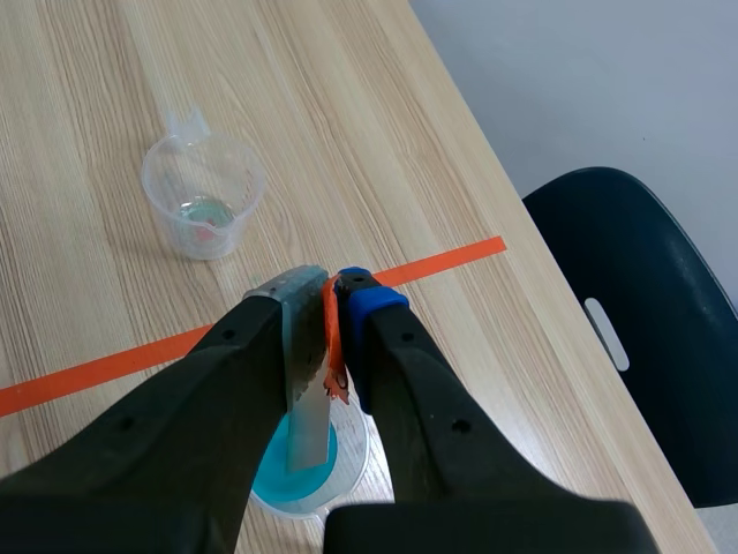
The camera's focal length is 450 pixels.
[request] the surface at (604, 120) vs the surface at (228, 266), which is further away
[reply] The farther one is the surface at (604, 120).
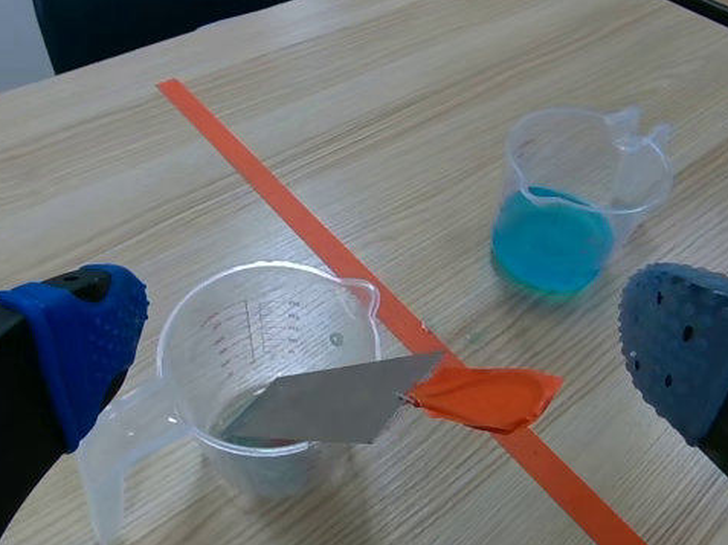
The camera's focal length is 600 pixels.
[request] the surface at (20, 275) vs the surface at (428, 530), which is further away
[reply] The farther one is the surface at (20, 275).
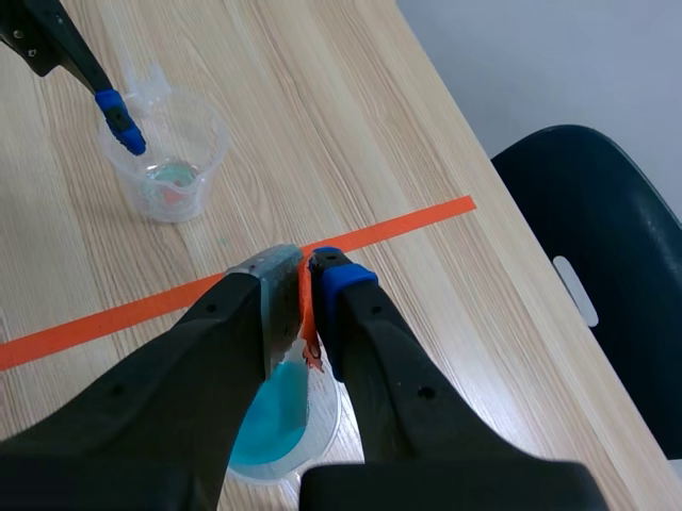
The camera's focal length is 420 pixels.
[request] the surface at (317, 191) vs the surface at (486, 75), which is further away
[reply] The farther one is the surface at (486, 75).
